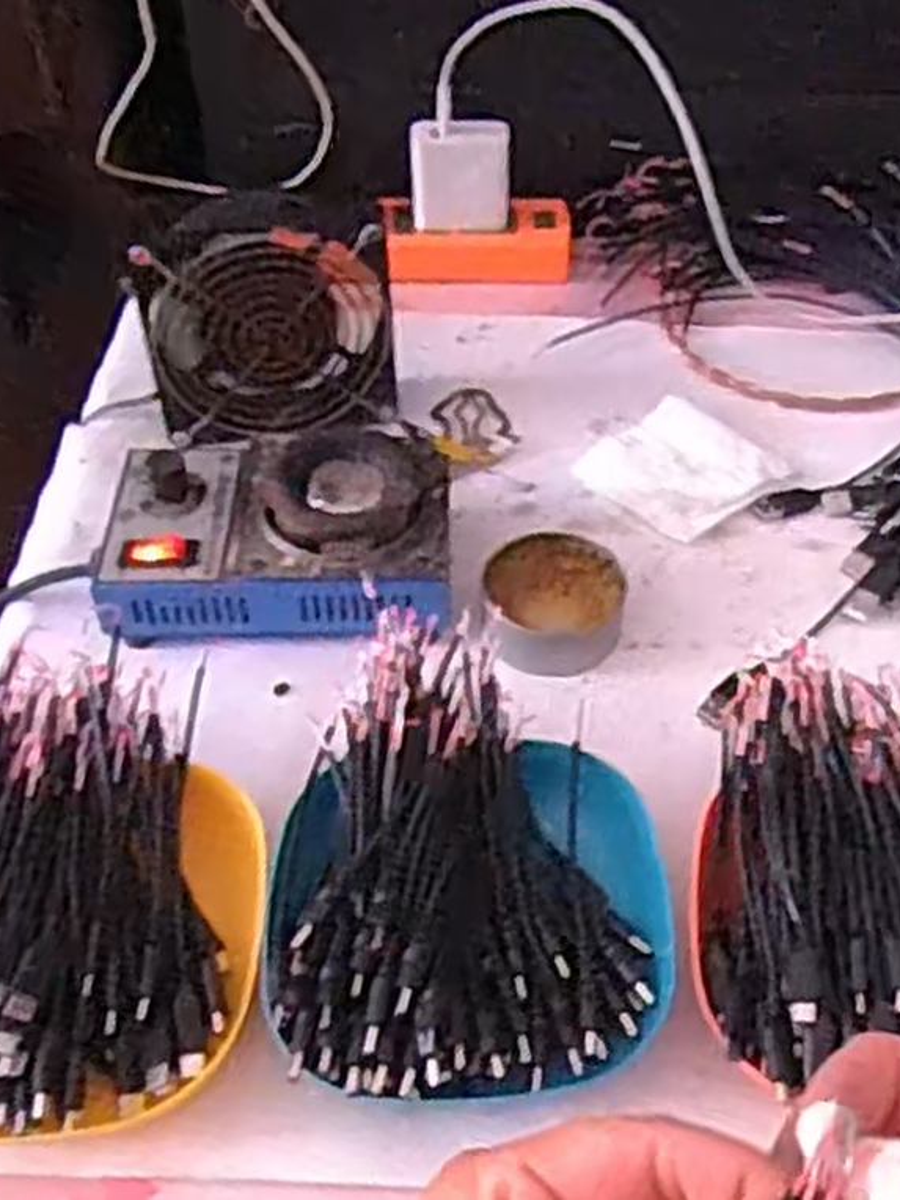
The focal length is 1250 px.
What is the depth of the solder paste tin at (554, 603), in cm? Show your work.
Opposite edges: (481, 596), (627, 596)
True size ≈ 6.6 cm
Size in pixels = 627 - 481 = 146 px
Distance = focal length · true size / size in pixels = 1250 · 6.6 / 146 = 56.5 cm
